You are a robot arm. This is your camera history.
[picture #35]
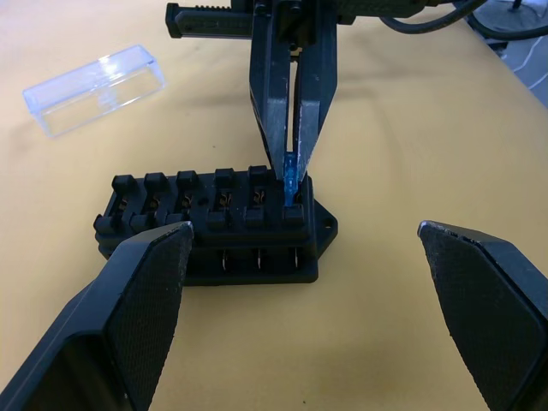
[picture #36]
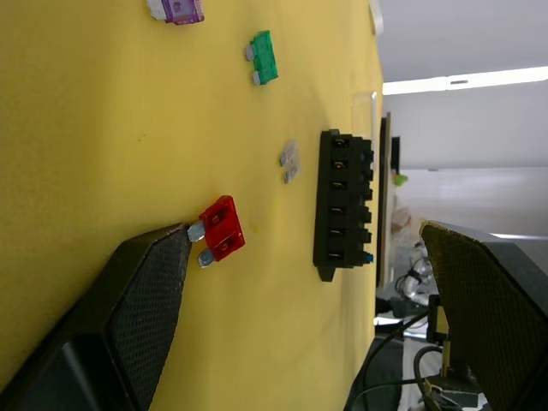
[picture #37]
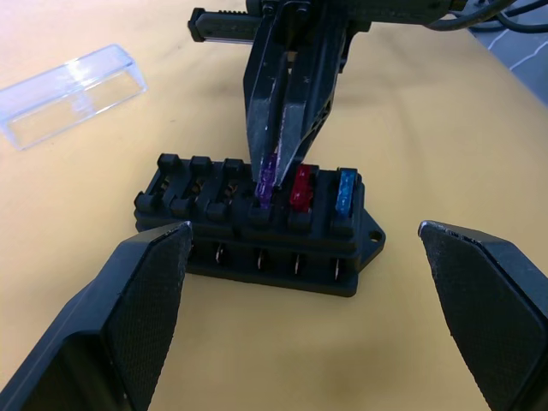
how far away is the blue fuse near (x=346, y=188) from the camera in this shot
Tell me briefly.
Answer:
The depth is 12.1 cm.
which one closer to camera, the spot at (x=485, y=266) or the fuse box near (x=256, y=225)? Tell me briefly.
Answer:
It looks like the spot at (x=485, y=266) is nearer.
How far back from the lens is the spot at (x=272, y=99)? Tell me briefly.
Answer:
Estimated at 12.6 cm.
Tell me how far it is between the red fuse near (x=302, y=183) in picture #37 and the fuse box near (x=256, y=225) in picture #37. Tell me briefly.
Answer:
Straight line: 2.3 cm.
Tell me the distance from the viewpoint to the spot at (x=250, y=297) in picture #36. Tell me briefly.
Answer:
It's 13.2 cm away.
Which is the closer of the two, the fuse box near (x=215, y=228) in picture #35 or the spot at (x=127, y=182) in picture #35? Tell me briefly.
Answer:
the fuse box near (x=215, y=228) in picture #35
